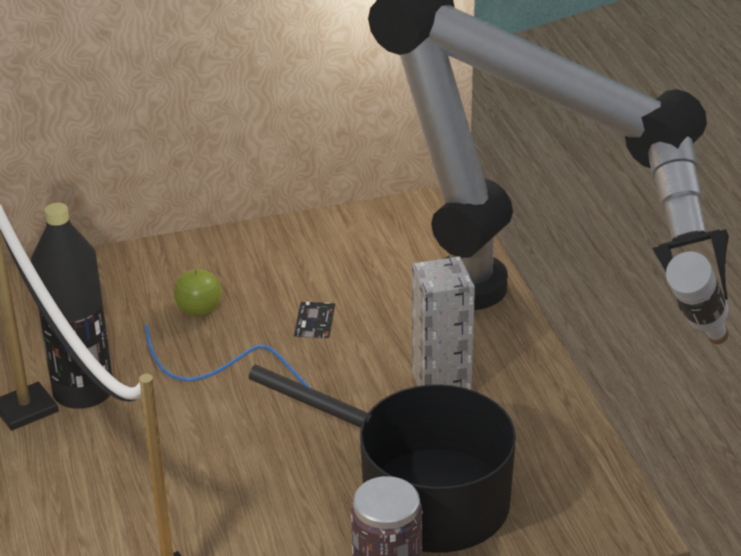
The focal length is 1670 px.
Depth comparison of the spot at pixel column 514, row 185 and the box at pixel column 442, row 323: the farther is the spot at pixel column 514, row 185.
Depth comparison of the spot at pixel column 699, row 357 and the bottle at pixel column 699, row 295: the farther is the spot at pixel column 699, row 357.
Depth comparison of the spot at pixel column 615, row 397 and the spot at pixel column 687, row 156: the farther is the spot at pixel column 615, row 397.
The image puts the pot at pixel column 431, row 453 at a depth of 2.28m.
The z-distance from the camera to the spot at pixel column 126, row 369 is 2.44m.
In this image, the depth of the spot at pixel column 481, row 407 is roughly 2.22m.
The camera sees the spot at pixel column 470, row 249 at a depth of 2.48m.
